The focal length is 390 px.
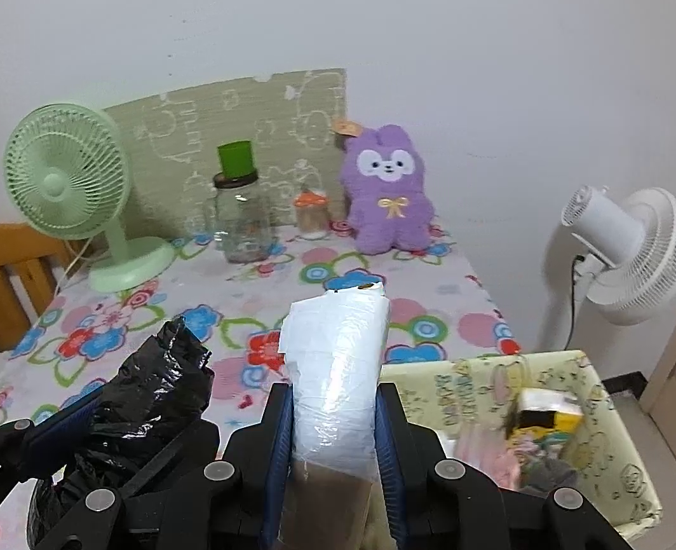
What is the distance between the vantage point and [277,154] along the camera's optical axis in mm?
676

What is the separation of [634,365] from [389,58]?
126.3 centimetres

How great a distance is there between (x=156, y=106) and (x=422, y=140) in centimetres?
48.6

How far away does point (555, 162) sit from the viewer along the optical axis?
69.8cm

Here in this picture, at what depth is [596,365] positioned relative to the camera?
1049 millimetres

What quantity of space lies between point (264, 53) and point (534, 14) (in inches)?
19.72

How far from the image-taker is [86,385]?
39.2 centimetres

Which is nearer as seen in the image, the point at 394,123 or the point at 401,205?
the point at 401,205

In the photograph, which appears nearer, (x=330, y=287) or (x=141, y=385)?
(x=141, y=385)

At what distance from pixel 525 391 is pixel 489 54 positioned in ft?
1.99

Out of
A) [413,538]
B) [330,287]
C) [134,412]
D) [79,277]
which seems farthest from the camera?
[79,277]

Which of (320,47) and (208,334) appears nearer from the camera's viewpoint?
(208,334)

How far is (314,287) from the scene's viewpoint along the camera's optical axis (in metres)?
0.54

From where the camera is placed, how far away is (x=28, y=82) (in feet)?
1.73

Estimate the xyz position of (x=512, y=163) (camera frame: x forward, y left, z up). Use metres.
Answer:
(0.700, -0.344, 0.223)

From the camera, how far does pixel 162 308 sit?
526mm

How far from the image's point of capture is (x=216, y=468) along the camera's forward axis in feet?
0.25

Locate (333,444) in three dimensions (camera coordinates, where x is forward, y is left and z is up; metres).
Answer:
(0.104, 0.001, -0.048)

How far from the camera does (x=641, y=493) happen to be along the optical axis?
15.4cm

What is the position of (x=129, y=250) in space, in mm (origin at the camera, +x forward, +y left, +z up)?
(654, 385, 50)

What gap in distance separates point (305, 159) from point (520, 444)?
1.899 ft

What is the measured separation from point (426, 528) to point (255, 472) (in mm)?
38

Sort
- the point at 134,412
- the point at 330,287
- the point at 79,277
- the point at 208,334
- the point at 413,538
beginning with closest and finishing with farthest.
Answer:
1. the point at 413,538
2. the point at 134,412
3. the point at 208,334
4. the point at 330,287
5. the point at 79,277
